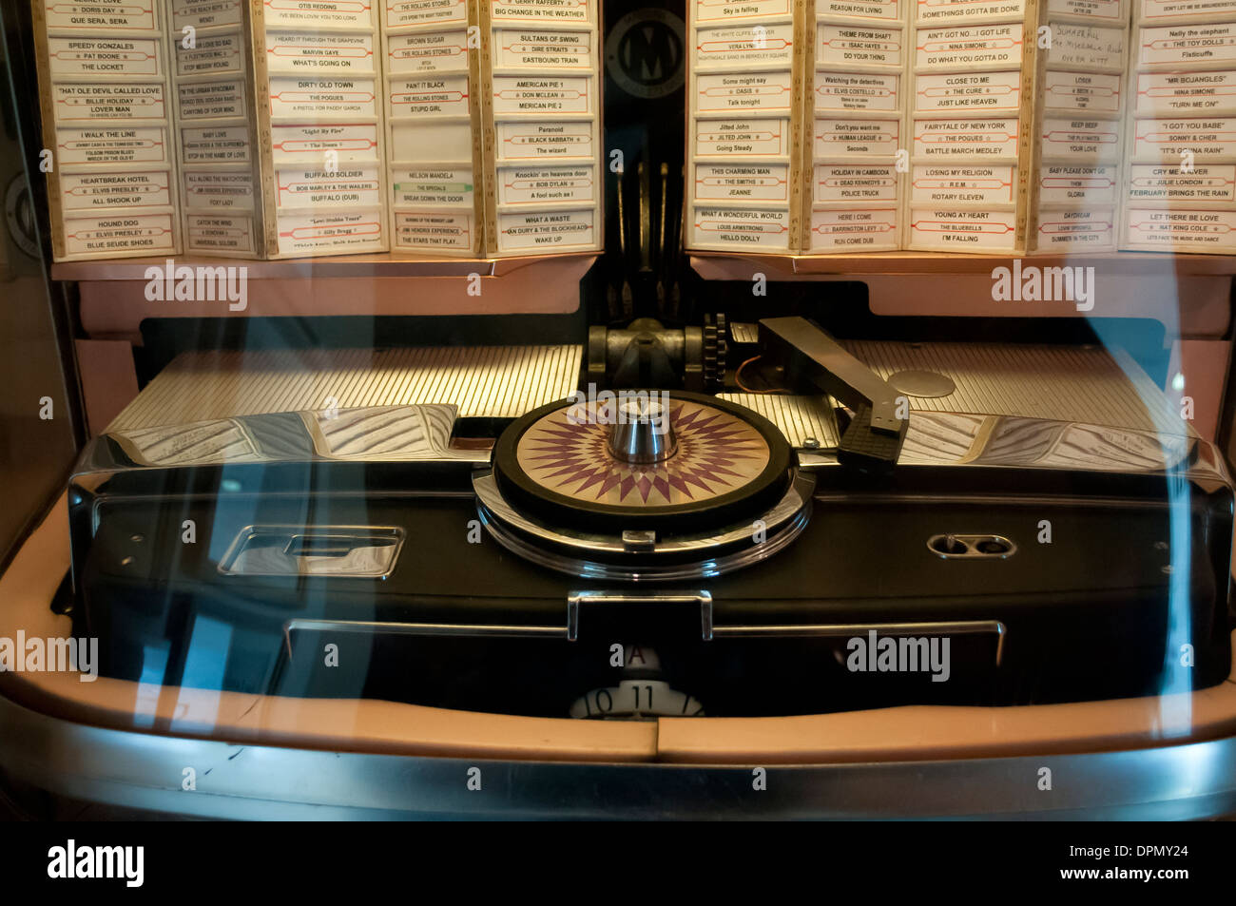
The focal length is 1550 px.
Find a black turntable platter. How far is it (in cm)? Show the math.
Position in the image: (642, 491)
Endpoints: (493, 464), (790, 464)
Size in pixels = 790 - 493 = 297 px
Real size ≈ 17.5 cm
Depth = focal length * real size / size in pixels = 1550 * 17.5 / 297 = 91.3 cm
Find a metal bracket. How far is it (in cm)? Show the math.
Position in the image: (637, 600)
Endpoints: (567, 606), (711, 606)
Size in pixels = 711 - 567 = 144 px
Real size ≈ 7.8 cm
Depth = focal length * real size / size in pixels = 1550 * 7.8 / 144 = 84.0 cm
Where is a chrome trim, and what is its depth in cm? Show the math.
Position in the image: (646, 570)
Endpoints: (490, 533), (801, 533)
Size in pixels = 801 - 490 = 311 px
Real size ≈ 17.3 cm
Depth = focal length * real size / size in pixels = 1550 * 17.3 / 311 = 86.2 cm
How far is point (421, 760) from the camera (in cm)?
82.1
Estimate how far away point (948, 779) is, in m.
0.814
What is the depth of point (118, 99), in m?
1.026
